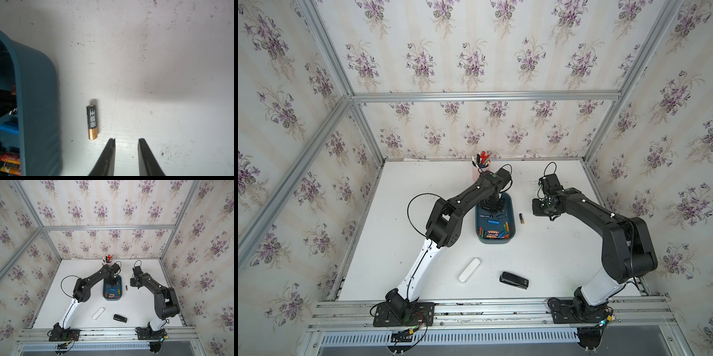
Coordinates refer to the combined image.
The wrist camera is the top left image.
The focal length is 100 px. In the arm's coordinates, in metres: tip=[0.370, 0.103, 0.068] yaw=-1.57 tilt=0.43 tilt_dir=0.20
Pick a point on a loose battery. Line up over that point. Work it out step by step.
Loose battery: at (92, 122)
Spot straight below the gripper: (128, 120)
Gap right in the picture ~ -0.054 m
Gap up in the picture ~ -0.001 m
Picture right, in the arm's axes = (cos(yaw), sin(yaw)) = (cos(-1.57), sin(-1.57)) = (0.001, -1.000)
Picture up, in the arm's axes = (-sin(yaw), cos(yaw)) = (1.000, 0.001)
Move = gap right * picture right + gap up * picture up = -0.054 * (0.001, -1.000) + (-0.001) * (1.000, 0.001) = (-0.001, 0.054) m
New position = tip + move = (0.370, 0.103) + (-0.001, 0.054) = (0.369, 0.157) m
Length of the move = sqrt((-0.001)**2 + 0.054**2) = 0.054 m
Lined up to begin with (within 0.02 m)? 0.054 >= 0.02, so no
